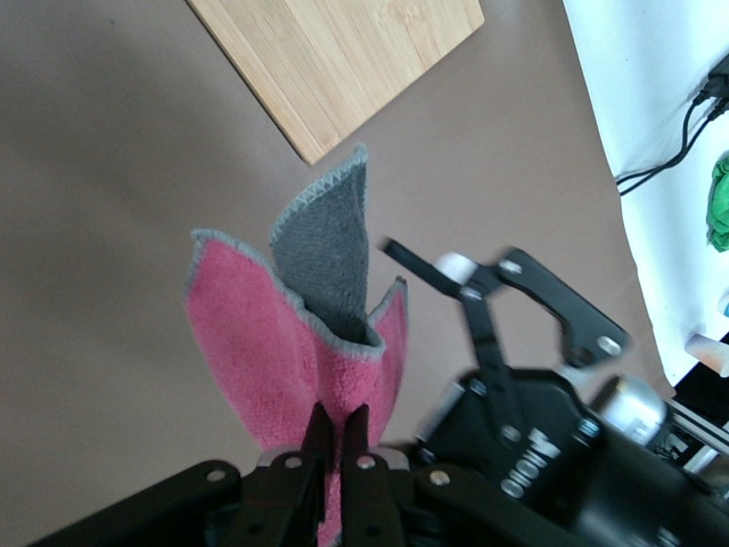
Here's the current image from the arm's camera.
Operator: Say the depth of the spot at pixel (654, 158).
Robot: I'd say 0.705 meters.
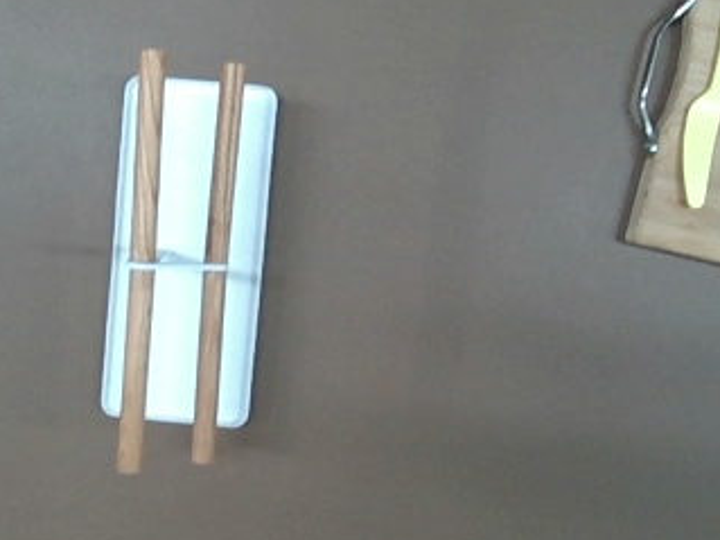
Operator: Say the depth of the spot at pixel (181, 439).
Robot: I'd say 0.625 meters.
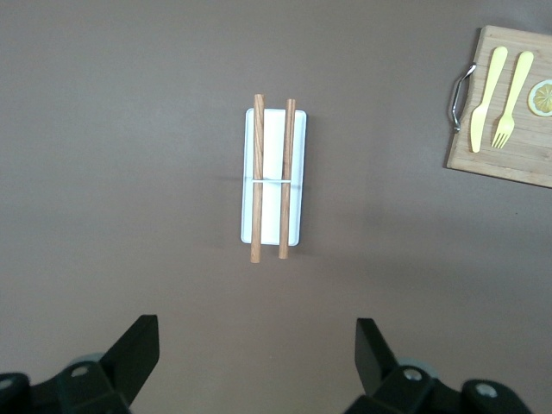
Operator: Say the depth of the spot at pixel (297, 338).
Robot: I'd say 0.645 meters.
